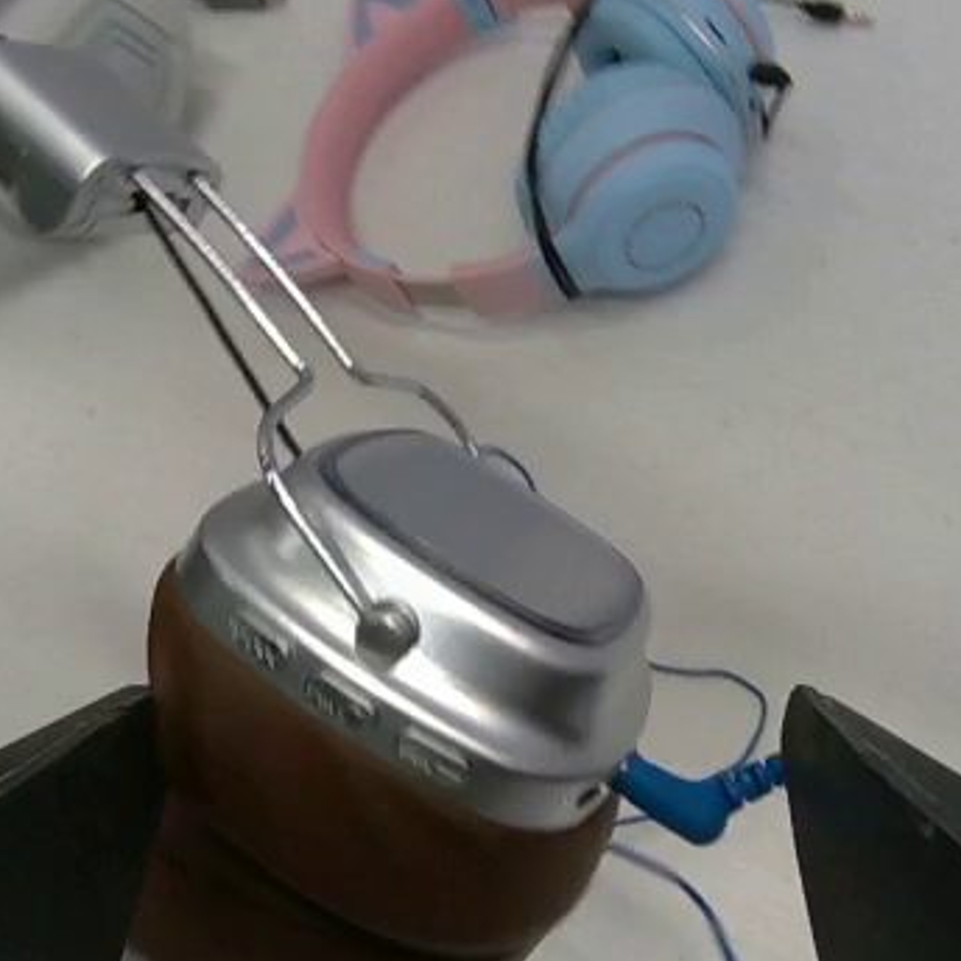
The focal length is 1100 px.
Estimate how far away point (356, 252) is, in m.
0.458
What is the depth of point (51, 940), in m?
0.113
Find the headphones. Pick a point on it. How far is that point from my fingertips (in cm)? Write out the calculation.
Where the fingertips would meet: pixel (477, 719), depth ≈ 14.9 cm
Headphones: pixel (638, 155), depth ≈ 39.3 cm
Forward = object depth - fingertip depth = 39.3 - 14.9 = 24.4 cm
Right of the fingertips ≈ 4.8 cm
Down from the fingertips ≈ -17.6 cm
Total distance = √(forward² + right² + down²) = √(24.4² + 4.8² + (-17.6)²) = 30.5 cm
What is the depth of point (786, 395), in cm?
42.9
